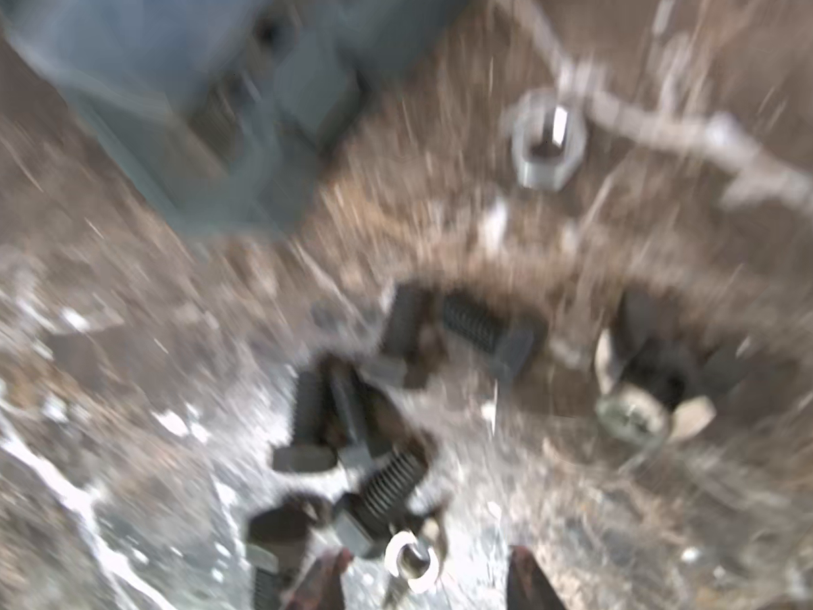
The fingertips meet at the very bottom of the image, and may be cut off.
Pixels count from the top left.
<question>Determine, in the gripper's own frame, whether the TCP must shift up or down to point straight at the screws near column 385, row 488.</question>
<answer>It's down in the gripper's frame.</answer>
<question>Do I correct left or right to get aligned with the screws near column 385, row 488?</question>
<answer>Left.</answer>
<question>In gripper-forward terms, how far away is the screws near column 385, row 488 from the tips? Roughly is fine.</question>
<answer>I'd say 0.05 meters.</answer>
